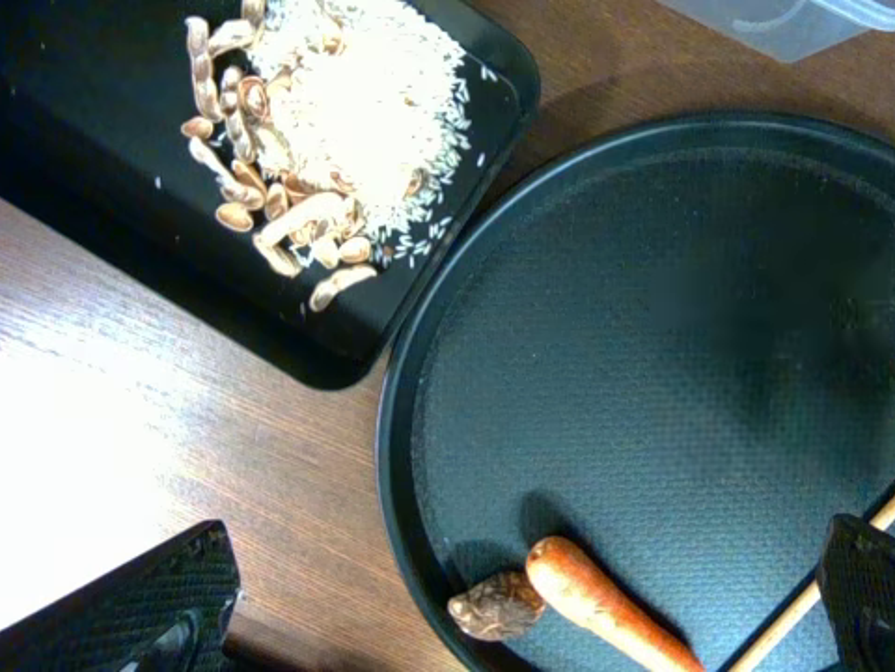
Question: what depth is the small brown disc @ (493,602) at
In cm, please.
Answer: Somewhere near 33.6 centimetres.

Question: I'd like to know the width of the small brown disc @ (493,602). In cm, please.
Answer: Something like 4.6 centimetres.

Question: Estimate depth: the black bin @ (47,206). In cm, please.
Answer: It's about 30.3 centimetres away.

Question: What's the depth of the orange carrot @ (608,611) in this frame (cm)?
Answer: Its depth is about 33.4 centimetres.

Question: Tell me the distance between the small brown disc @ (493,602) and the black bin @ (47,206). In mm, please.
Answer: That's roughly 311 millimetres.

